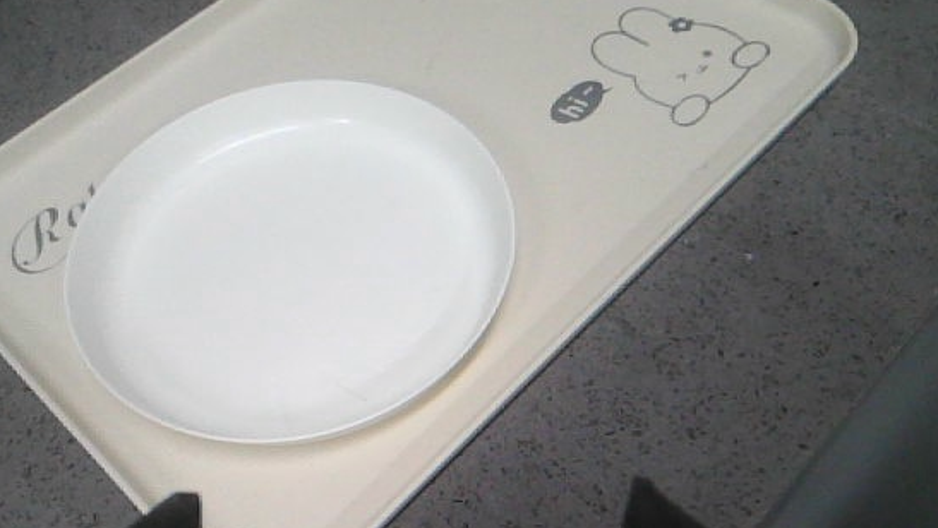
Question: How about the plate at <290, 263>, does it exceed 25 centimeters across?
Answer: Nope

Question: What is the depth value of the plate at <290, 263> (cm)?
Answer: 36.3 centimeters from the camera.

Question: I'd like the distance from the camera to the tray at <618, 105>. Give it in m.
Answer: Looks like 0.393 meters.

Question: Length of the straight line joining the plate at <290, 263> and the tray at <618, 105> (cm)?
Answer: approx 16.9 centimeters

